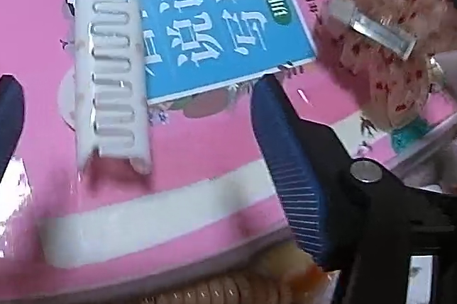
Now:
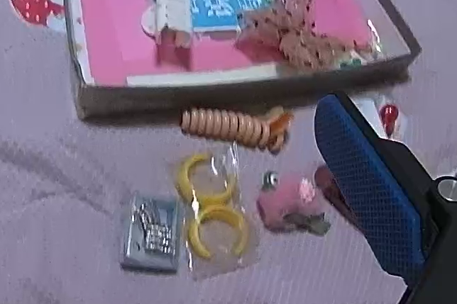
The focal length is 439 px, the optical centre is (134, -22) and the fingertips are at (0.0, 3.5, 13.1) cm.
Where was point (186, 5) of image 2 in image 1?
[132, 62]
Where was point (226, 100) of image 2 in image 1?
[211, 272]
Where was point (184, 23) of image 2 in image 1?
[128, 103]
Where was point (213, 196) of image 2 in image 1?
out of view
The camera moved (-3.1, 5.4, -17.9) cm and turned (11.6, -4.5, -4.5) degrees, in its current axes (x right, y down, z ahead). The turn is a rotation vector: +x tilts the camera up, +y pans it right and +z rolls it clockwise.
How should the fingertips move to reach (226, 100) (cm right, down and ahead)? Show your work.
In image 1: (211, 272)
Lens distortion: too large to triangulate
Depth ≈ 29.6 cm
Right of the camera ≈ 6.4 cm
Down from the camera ≈ 8.6 cm
Offset = (right, down, depth) - fingertips = (6.4, 8.6, 29.6) - (0.0, 3.5, 13.1) = (6.4, 5.1, 16.5) cm
Between the fingers? no
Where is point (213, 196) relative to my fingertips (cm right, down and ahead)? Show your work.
In image 1: out of view, so can't triangulate
Depth ≈ 24.6 cm
Right of the camera ≈ 4.9 cm
Down from the camera ≈ 13.6 cm
Offset = (right, down, depth) - fingertips = (4.9, 13.6, 24.6) - (0.0, 3.5, 13.1) = (4.9, 10.1, 11.5) cm
Between the fingers? no
